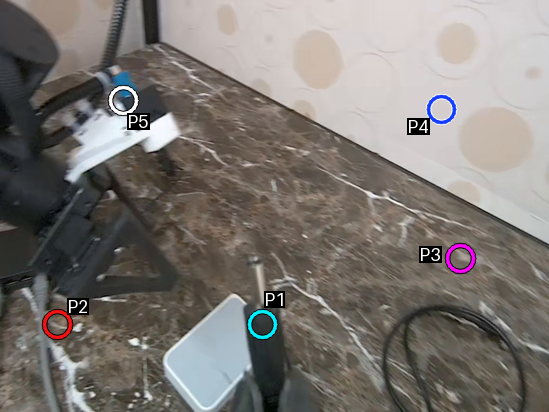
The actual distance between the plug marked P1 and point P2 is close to 43 cm.
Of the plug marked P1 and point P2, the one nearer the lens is the plug marked P1.
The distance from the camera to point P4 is 65 cm.
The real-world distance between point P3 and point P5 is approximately 50 cm.
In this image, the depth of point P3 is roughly 58 cm.
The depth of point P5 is 30 cm.
